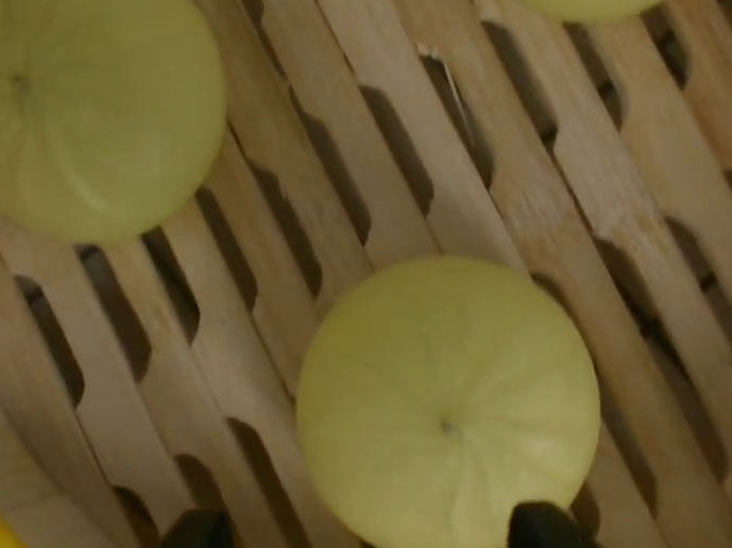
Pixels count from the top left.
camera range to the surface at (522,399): 0.175 m
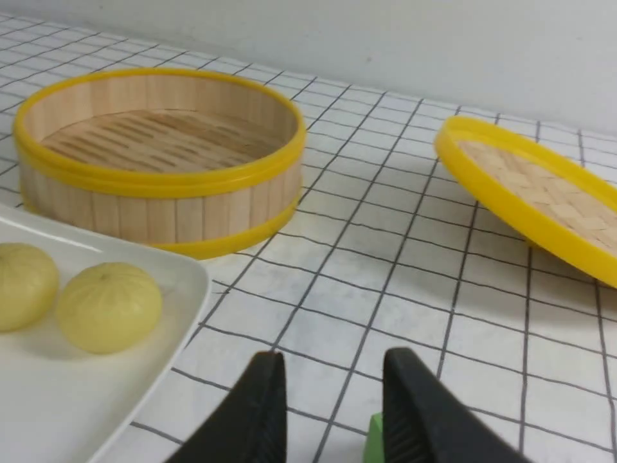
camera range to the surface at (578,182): 0.531 m
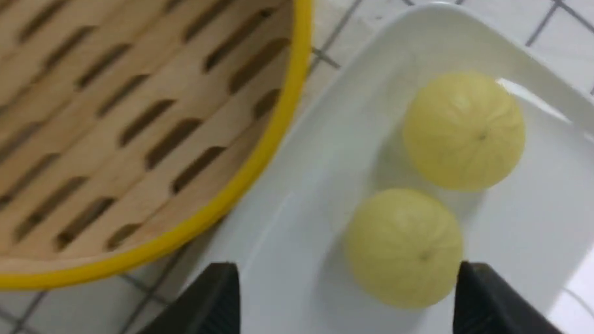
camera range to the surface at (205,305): 0.095 m
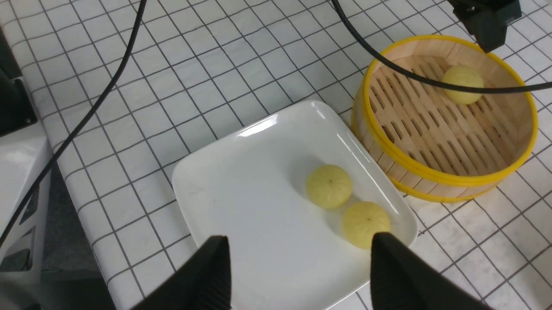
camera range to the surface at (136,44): 0.612 m
